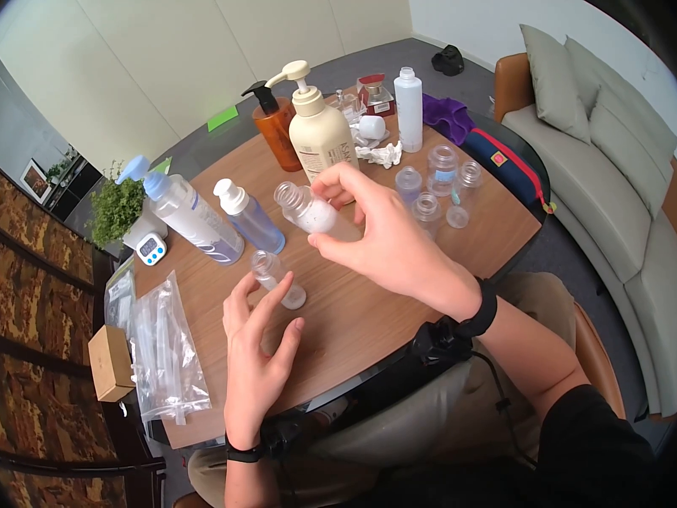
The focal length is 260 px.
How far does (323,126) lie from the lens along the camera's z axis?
286 millimetres

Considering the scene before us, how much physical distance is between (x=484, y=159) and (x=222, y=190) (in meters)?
0.451

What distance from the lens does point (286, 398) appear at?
31.5 centimetres

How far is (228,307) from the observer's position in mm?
286

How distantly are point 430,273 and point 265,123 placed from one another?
36.4 centimetres

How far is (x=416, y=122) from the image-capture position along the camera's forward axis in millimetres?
402

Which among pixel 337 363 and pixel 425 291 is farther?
pixel 337 363

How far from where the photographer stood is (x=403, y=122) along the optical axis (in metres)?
0.404

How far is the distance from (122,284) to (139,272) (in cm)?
9.8

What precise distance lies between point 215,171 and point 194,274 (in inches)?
10.00

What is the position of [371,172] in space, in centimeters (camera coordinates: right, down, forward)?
(6.0, -14.4, 44.6)

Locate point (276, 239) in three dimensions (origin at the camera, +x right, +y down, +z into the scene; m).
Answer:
(-0.096, -0.022, 0.394)

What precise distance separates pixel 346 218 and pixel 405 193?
9.7cm

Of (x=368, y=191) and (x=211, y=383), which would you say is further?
(x=211, y=383)

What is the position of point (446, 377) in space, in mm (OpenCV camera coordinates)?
(258, 287, 523)

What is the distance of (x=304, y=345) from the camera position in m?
0.341

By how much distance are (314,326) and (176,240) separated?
380 millimetres

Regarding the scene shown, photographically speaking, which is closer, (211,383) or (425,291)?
(425,291)

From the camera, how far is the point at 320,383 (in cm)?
31.4

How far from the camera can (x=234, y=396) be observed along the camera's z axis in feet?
0.800

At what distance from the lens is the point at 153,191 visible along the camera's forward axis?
0.864 ft
